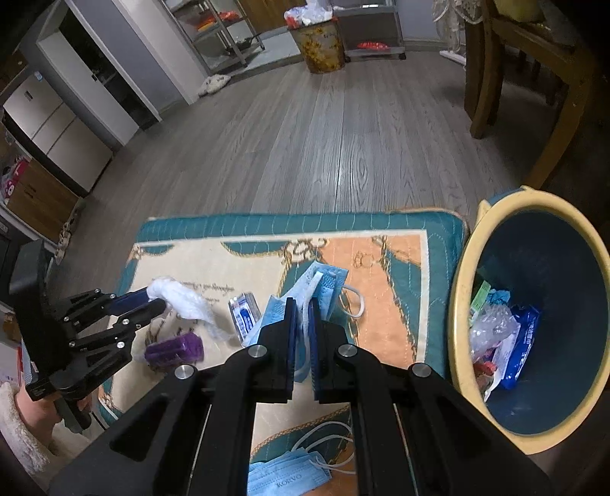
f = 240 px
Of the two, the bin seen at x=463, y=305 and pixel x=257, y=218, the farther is pixel x=257, y=218.
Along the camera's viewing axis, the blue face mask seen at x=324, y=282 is 5 in out.
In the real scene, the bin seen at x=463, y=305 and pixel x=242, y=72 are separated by 77 in, point to point.
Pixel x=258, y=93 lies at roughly 40 in from the camera.
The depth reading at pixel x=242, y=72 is 54 in.
